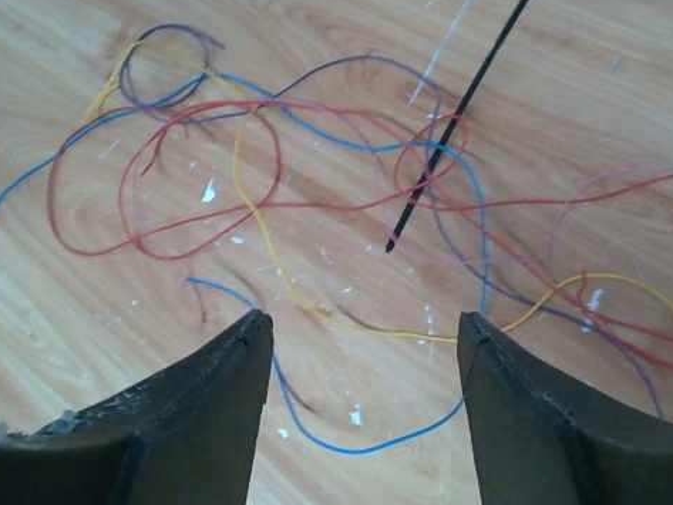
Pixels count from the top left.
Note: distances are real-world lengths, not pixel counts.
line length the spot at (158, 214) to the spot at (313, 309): 13.4 cm.
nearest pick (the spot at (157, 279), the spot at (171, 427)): The spot at (171, 427).
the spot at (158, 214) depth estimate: 38.8 cm.
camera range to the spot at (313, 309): 33.9 cm.
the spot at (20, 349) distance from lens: 37.9 cm.
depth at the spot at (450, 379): 30.6 cm.
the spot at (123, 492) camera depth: 5.9 cm.
